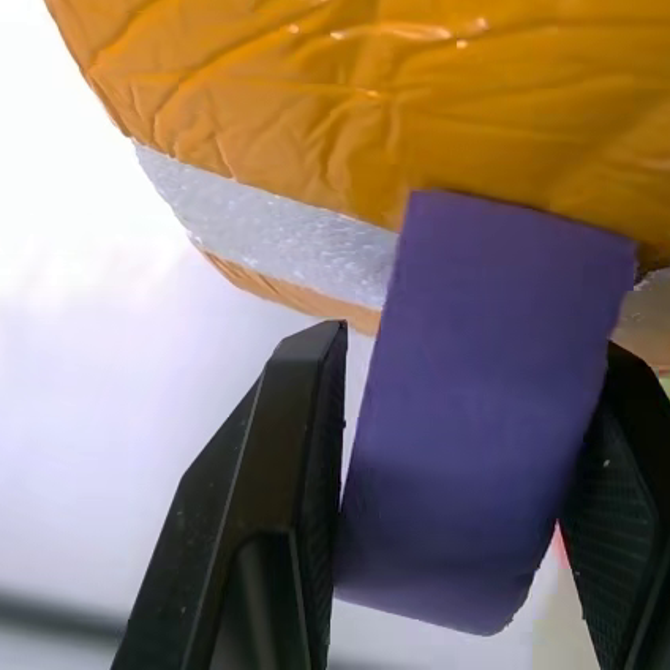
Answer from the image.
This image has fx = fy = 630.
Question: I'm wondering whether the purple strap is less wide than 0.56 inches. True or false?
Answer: false

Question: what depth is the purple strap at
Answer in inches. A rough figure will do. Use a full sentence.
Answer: Seen from the camera, the purple strap lies at a depth of 3 inches.

